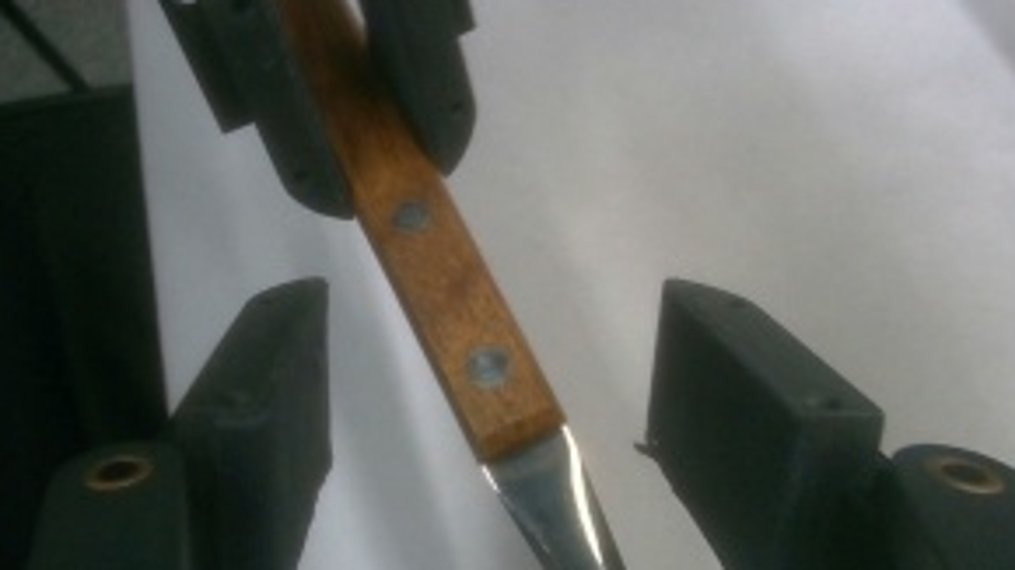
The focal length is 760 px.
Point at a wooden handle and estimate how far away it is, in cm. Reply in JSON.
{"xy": [467, 330], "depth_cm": 10.7}
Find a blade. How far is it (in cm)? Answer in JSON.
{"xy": [540, 480], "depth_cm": 10.0}
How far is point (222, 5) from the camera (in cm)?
9.9
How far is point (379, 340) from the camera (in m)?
0.166
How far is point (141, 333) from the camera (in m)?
0.225
